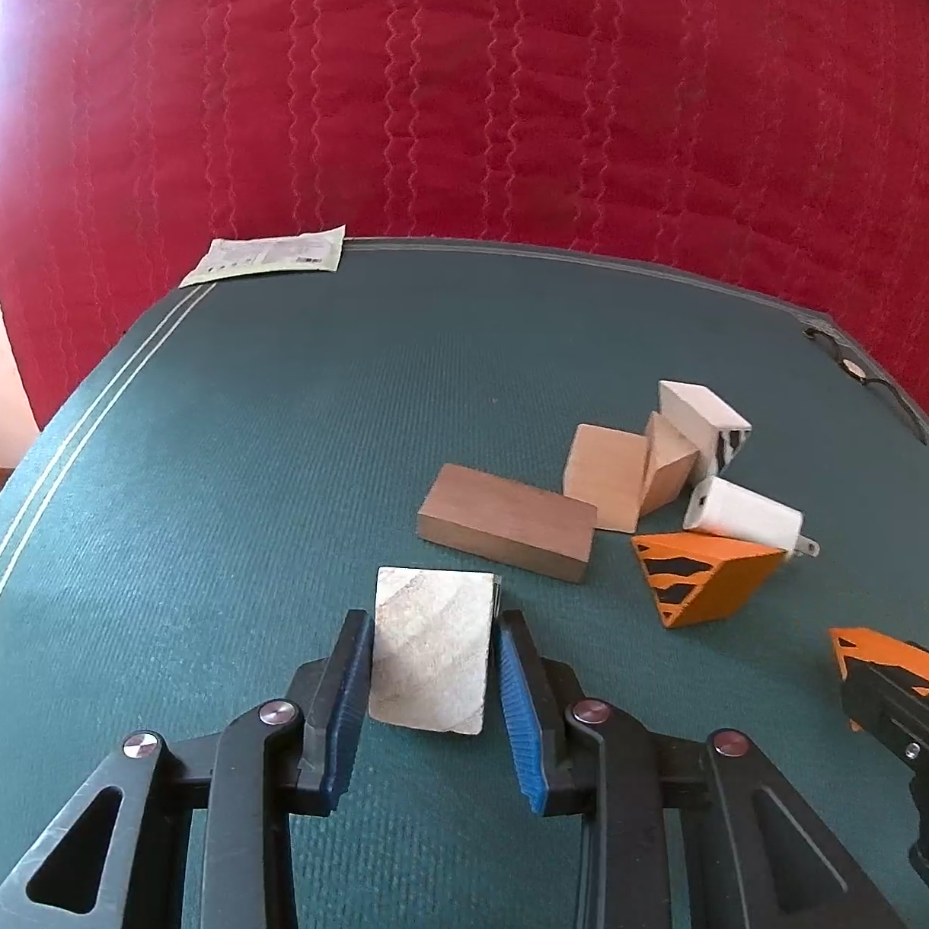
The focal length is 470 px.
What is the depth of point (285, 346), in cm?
26.2
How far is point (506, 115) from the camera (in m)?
0.348
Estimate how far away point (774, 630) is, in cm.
14.6
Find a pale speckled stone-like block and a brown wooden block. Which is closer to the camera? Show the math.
Pale speckled stone-like block: pixel (434, 617), depth: about 11.2 cm
Brown wooden block: pixel (472, 510), depth: about 16.1 cm
Comparison: 11.2 < 16.1
Closer to the camera: pale speckled stone-like block
